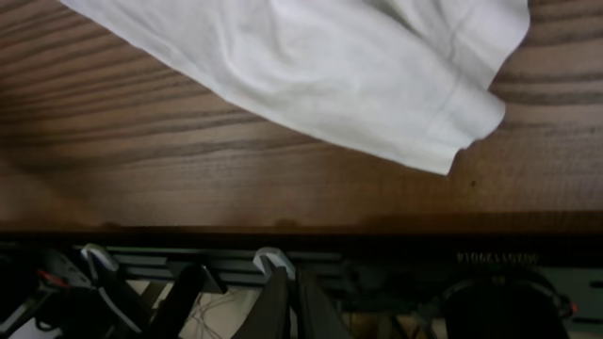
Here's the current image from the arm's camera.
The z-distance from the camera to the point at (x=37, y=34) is 19cm.
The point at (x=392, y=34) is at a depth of 14cm.
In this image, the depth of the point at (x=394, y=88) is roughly 16cm.
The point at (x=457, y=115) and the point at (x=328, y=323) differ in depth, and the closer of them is the point at (x=328, y=323).
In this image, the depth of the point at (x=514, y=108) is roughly 15cm.
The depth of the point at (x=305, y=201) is 23cm.
